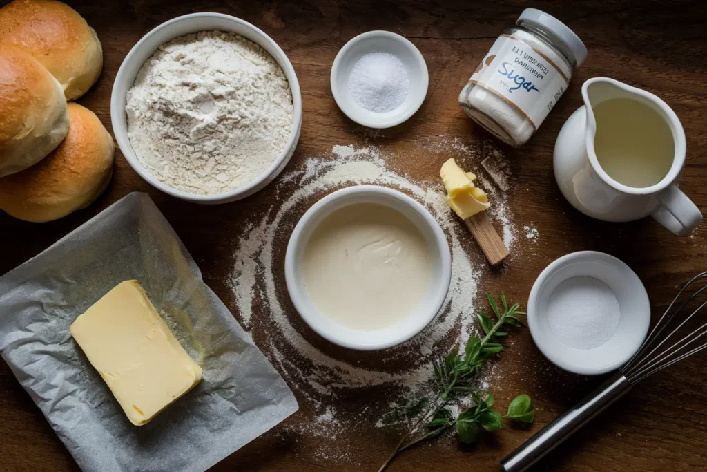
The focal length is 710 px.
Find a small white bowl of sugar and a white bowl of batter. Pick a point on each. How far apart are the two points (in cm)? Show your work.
Small white bowl of sugar: at (588, 313), depth ≈ 59.9 cm
White bowl of batter: at (366, 267), depth ≈ 58.9 cm
Difference across the image ≈ 19.2 cm
Depth difference = 59.9 - 58.9 = 1.0 cm
Total distance = √(difference across the image² + depth difference²) = √(19.2² + 1.0²) = 19.2 cm
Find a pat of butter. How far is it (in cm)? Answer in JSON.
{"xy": [134, 352], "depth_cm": 58.2}
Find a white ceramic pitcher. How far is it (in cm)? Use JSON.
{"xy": [605, 187], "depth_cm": 54.3}
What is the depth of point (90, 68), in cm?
59.7
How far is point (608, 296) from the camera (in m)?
0.604
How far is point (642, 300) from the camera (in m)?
0.590
